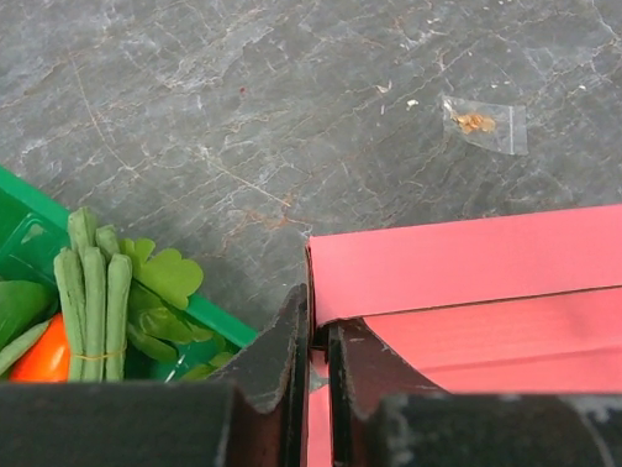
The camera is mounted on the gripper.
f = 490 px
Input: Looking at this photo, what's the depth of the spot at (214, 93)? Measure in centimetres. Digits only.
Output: 38.0
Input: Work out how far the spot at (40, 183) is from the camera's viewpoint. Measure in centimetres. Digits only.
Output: 37.1
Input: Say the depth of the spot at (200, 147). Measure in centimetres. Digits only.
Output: 36.8
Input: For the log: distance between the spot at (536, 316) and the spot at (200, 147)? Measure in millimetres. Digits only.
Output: 272
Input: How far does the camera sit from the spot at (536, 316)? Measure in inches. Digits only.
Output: 7.0
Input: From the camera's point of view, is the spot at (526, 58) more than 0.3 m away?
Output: yes
